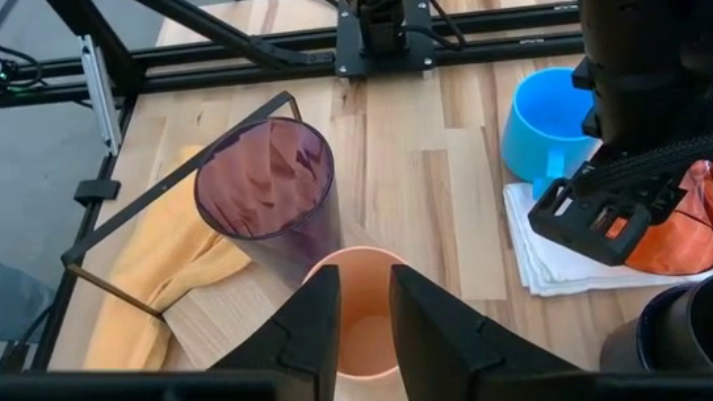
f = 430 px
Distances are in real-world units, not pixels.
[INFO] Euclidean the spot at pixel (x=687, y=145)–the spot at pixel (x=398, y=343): 9 inches
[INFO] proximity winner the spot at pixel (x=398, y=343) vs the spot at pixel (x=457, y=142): The spot at pixel (x=398, y=343)
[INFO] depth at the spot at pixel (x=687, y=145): 9 inches
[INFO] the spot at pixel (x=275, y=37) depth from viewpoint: 24 inches
